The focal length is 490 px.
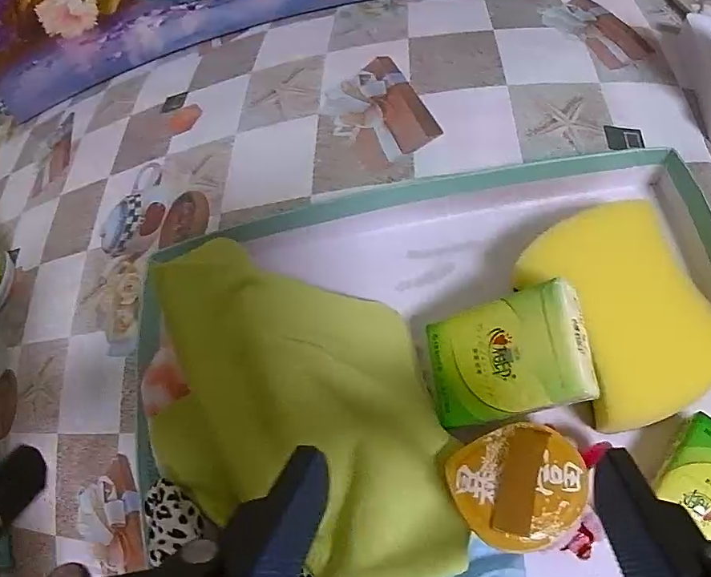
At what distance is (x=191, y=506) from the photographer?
0.180m

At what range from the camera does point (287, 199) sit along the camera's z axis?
0.292 metres

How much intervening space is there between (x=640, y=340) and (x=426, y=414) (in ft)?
0.302

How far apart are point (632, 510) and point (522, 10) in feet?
1.203

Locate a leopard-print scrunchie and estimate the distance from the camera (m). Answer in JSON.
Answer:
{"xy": [171, 517], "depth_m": 0.166}

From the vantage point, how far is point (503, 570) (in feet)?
0.520

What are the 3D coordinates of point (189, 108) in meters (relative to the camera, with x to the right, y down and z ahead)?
(-0.138, -0.144, 0.364)

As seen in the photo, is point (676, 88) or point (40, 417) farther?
point (40, 417)

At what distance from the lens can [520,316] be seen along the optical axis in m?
0.178

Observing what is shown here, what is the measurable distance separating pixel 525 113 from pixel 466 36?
0.301 feet

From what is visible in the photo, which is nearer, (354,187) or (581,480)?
(581,480)

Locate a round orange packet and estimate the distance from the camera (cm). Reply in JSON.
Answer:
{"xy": [516, 501], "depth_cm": 15.0}

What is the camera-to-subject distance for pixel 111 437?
261 mm

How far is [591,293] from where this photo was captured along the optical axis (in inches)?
7.35

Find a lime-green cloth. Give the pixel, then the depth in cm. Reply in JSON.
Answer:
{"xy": [304, 377], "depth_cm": 18.4}

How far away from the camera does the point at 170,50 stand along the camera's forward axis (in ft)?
1.372

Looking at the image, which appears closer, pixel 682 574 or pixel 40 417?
pixel 682 574

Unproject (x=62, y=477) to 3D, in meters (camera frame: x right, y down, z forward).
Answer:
(-0.195, 0.113, 0.261)

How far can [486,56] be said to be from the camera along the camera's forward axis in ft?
0.998

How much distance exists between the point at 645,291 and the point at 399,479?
0.421 feet
